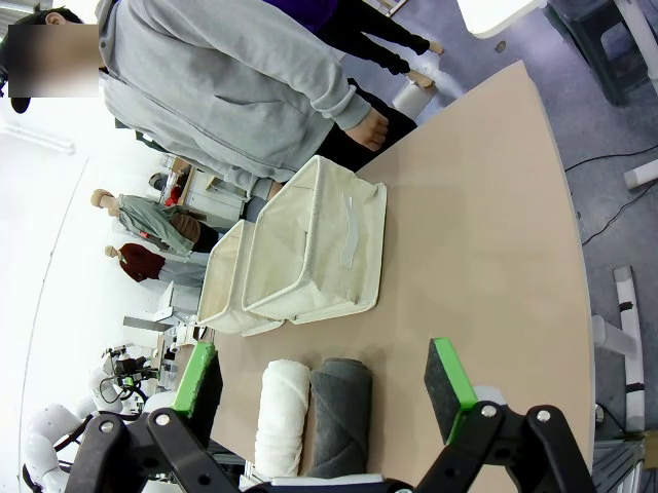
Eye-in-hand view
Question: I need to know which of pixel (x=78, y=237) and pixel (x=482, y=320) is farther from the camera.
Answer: Pixel (x=78, y=237).

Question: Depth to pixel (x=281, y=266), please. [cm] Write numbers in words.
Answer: Seventy-seven centimetres.

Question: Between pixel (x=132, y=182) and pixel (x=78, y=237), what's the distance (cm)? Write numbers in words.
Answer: One hundred fifty-six centimetres.

